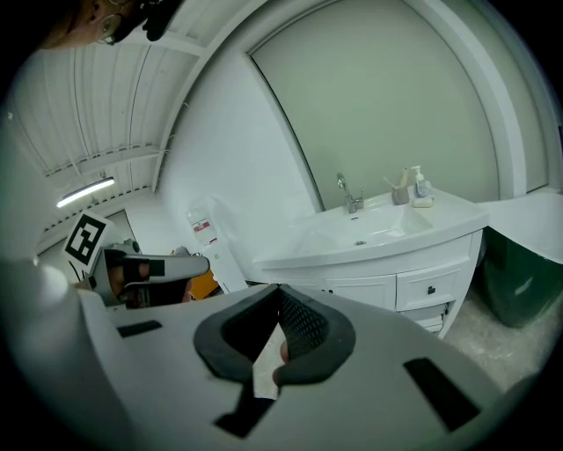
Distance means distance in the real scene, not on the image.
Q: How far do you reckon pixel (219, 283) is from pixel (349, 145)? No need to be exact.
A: 1854 mm or so.
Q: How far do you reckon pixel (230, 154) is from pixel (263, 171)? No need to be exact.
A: 429 mm or so.
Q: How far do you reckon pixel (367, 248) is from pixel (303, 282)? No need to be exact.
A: 346 mm or so.
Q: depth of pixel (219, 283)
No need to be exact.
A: 1413 mm.
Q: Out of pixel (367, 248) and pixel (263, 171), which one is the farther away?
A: Pixel (263, 171) lies farther out.
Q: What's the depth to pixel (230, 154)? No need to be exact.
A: Roughly 1154 mm.
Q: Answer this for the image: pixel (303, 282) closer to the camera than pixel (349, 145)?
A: yep
